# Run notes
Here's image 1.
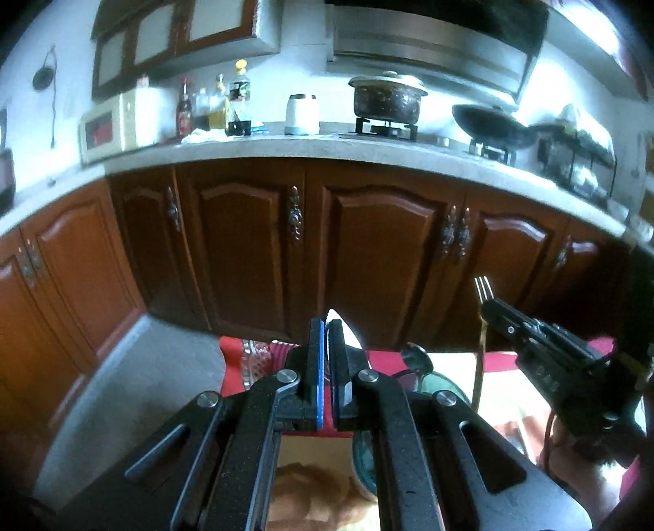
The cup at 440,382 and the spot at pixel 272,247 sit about 23.2 inches from each other.
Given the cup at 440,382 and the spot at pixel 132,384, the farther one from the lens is the spot at pixel 132,384.
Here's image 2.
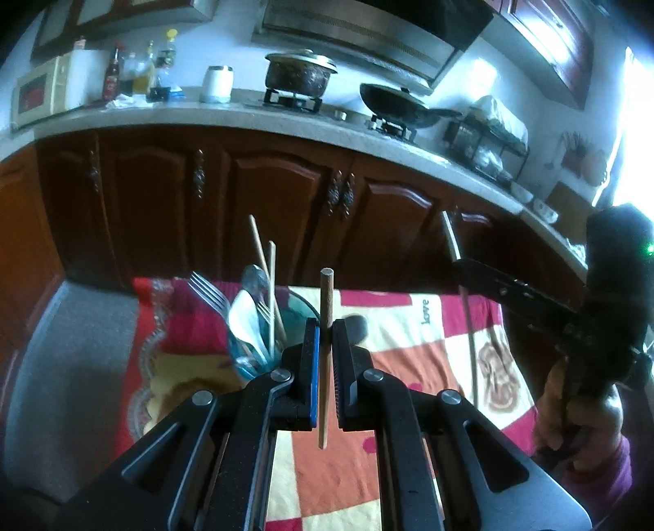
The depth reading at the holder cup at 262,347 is 11.2 inches.
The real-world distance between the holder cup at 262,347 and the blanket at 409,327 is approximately 12.2 inches.
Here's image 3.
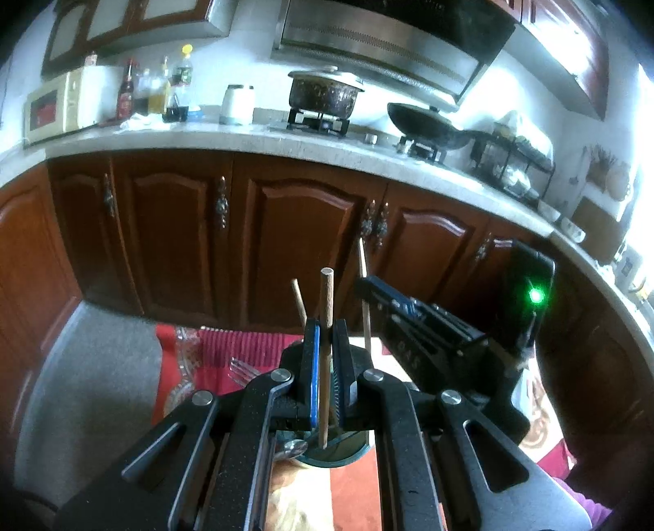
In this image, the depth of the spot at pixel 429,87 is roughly 33.4 inches.
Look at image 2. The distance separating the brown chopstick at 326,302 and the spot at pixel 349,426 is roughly 2.5 inches.
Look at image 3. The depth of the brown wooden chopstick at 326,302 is 4.8 inches.
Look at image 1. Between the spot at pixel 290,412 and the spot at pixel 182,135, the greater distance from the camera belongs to the spot at pixel 182,135.
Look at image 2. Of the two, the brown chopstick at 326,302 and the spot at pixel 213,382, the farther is the spot at pixel 213,382.
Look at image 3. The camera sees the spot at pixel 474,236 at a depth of 28.5 inches.
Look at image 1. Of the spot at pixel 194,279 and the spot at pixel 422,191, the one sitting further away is the spot at pixel 194,279.
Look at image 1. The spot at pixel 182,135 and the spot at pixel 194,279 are 22.7 inches apart.
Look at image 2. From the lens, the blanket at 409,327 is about 18.6 inches away.
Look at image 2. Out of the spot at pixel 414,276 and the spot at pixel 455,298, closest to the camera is the spot at pixel 455,298.
